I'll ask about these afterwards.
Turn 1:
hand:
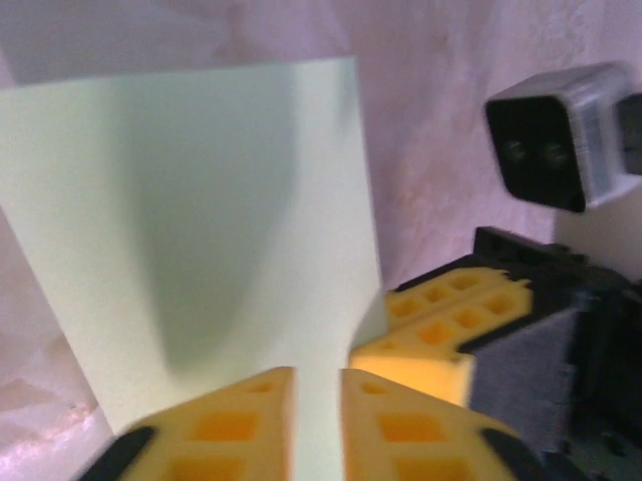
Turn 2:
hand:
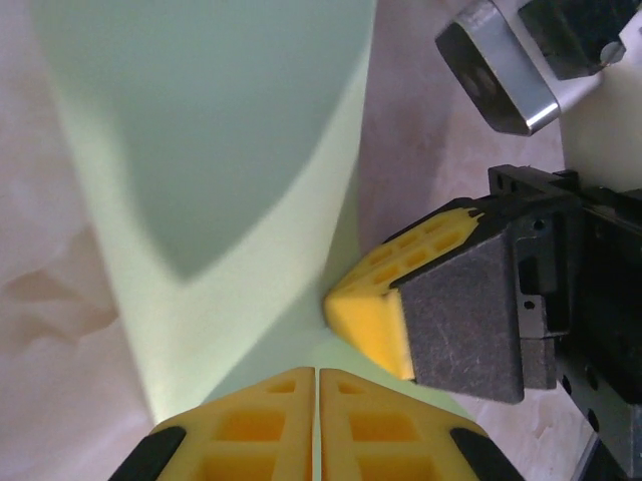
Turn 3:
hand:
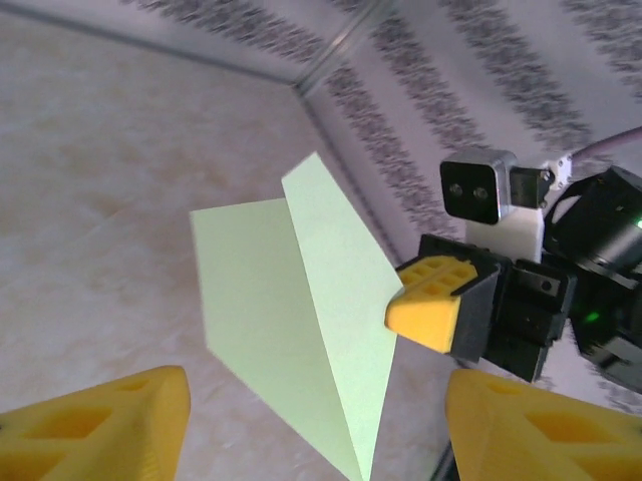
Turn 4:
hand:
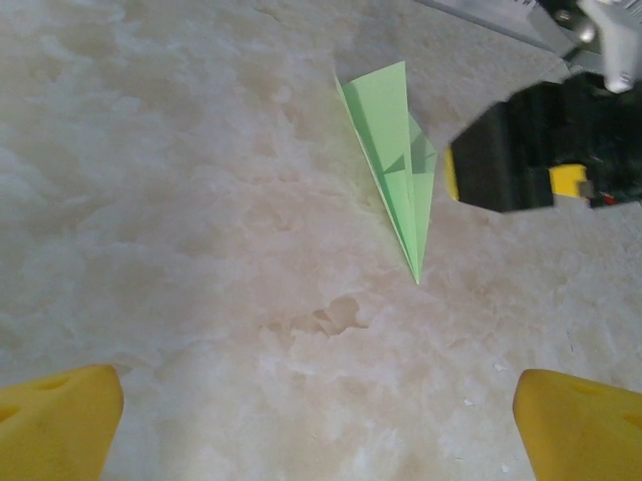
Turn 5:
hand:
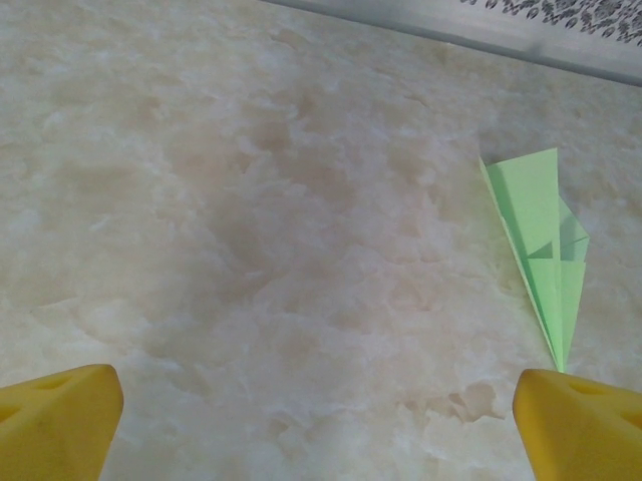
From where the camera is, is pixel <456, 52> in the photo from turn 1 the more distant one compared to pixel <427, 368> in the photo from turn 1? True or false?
True
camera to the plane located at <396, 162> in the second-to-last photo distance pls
13.7 inches
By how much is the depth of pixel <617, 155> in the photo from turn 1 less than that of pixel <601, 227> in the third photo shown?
5.9 inches
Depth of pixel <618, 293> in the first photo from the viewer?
4.8 inches
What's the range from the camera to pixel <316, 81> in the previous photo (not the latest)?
15.2 inches
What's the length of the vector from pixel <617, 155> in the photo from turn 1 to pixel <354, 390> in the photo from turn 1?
4.0 inches
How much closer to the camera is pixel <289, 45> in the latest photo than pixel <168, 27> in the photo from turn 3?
6.1 inches
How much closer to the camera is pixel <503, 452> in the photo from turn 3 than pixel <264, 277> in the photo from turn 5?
9.1 inches
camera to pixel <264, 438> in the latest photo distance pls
9.9 inches
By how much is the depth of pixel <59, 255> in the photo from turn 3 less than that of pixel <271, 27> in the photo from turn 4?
2.1 inches
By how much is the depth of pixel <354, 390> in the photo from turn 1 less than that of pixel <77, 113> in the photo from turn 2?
0.9 inches
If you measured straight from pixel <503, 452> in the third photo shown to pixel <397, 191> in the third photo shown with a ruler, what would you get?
30.5 inches
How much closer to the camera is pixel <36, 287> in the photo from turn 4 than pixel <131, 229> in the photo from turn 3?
7.1 inches
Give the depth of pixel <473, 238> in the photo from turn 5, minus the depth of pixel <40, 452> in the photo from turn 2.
10.6 inches
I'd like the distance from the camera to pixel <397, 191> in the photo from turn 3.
32.1 inches
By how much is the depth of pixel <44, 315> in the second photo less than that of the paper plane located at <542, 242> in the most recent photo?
9.6 inches
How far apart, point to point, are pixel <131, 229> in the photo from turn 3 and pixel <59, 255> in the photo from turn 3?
2.9 inches
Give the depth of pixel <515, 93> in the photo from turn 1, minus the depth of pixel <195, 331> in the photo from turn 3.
-10.1 inches
